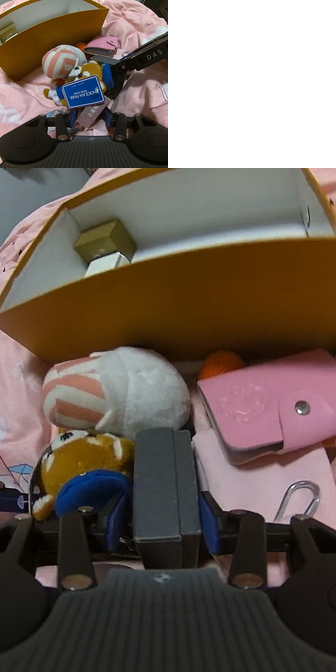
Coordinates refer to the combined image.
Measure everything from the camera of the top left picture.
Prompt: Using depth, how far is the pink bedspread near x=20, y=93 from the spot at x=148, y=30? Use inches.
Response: From the pink bedspread near x=20, y=93 to the spot at x=148, y=30 it is 15.3 inches.

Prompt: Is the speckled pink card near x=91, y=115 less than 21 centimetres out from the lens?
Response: yes

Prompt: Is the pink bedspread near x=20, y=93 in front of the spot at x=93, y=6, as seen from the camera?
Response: yes

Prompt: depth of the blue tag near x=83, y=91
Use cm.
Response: The estimated depth of the blue tag near x=83, y=91 from the camera is 12.0 centimetres.

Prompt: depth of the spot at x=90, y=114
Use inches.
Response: The camera is separated from the spot at x=90, y=114 by 4.9 inches.

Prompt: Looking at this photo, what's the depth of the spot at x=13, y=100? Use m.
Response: Relative to the camera, the spot at x=13, y=100 sits at a depth of 0.141 metres.

